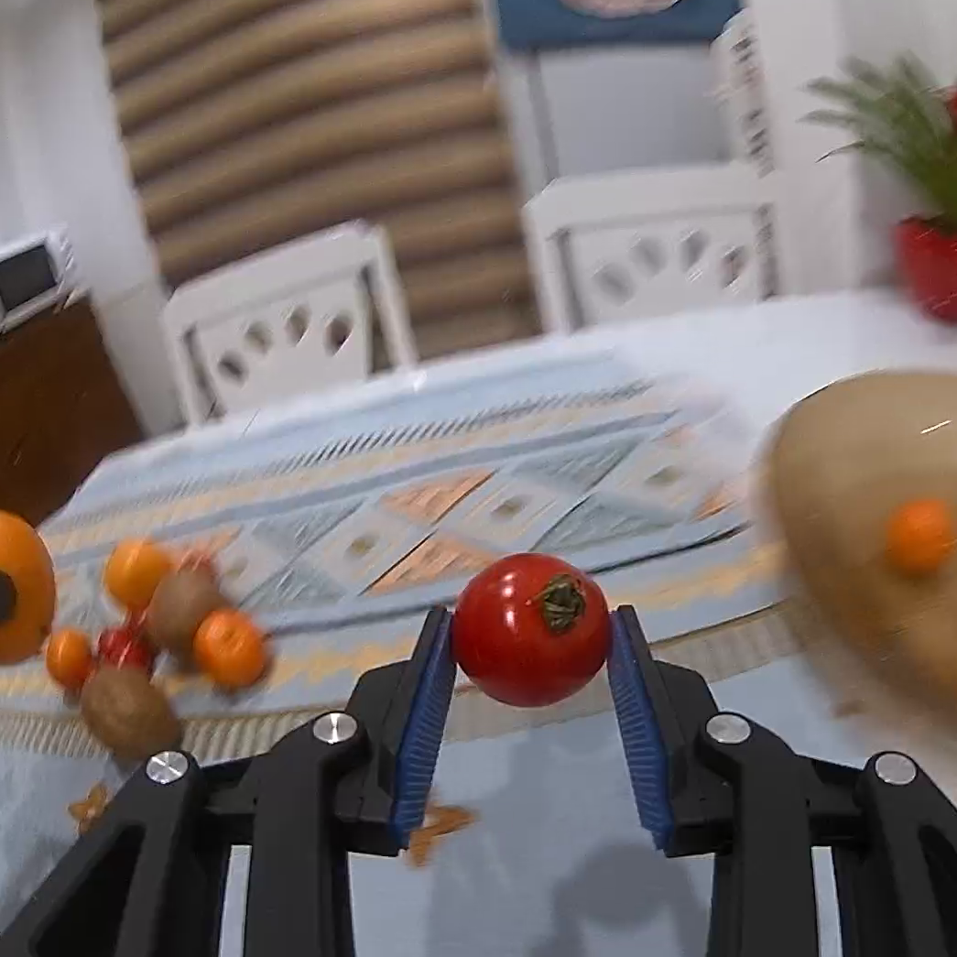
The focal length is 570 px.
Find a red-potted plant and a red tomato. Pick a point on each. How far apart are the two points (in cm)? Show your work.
Red-potted plant: at (951, 180), depth ≈ 42.5 cm
Red tomato: at (532, 628), depth ≈ 10.7 cm
Difference in the image plane ≈ 59.1 cm
Depth difference = 42.5 − 10.7 = 31.8 cm
Total distance = √(difference in the image plane² + depth difference²) = √(59.1² + 31.8²) = 67.1 cm
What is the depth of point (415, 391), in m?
0.570
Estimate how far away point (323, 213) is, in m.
1.600
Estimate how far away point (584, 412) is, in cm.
43.6
